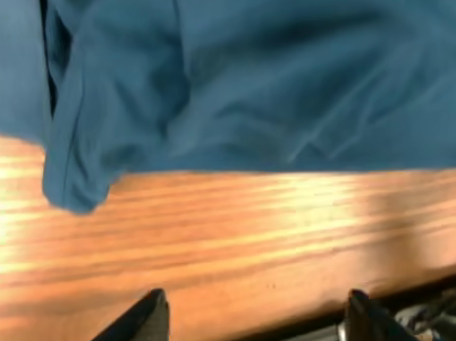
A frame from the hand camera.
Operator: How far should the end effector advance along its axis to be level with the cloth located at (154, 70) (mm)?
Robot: 144
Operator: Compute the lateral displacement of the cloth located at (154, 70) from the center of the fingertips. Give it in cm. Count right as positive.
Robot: -6.0
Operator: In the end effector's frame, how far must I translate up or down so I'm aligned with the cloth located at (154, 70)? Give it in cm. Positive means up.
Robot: 3.5
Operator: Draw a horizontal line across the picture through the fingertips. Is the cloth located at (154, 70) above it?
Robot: yes
